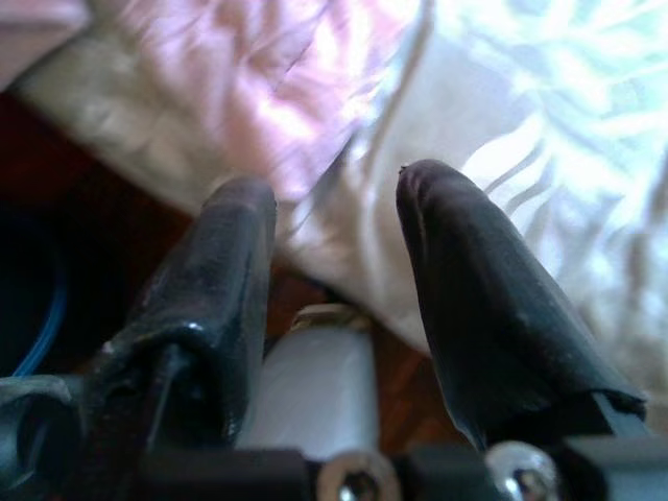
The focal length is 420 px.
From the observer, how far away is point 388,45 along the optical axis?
217 millimetres

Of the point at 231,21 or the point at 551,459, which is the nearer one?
the point at 551,459

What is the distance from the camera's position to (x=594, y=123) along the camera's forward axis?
21.2 centimetres

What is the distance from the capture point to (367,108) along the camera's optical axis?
0.223 metres

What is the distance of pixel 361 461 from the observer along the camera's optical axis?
0.051 m

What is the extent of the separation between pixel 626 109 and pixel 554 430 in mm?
213

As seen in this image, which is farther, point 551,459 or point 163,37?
point 163,37

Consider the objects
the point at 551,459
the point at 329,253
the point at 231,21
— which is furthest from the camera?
the point at 329,253

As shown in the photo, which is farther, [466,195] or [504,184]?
[504,184]

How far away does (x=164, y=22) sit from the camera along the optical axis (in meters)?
0.208

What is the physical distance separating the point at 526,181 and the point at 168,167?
21.0 cm

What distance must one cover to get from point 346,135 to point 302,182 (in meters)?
0.035

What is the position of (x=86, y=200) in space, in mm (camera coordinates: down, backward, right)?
(-98, -877, -514)

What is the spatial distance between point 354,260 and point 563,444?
0.649 feet

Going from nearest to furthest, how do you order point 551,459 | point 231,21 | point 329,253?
point 551,459 < point 231,21 < point 329,253

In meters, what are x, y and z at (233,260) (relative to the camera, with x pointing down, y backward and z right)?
(0.002, -0.063, -0.015)

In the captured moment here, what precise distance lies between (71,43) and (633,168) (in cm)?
31.2

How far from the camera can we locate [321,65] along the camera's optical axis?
206 millimetres

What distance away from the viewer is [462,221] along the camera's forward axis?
0.223ft

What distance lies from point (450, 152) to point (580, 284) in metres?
0.100

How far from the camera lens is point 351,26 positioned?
0.681ft

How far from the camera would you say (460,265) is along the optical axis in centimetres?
6.5

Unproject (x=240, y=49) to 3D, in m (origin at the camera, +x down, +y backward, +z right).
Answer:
(-0.095, -0.199, -0.043)
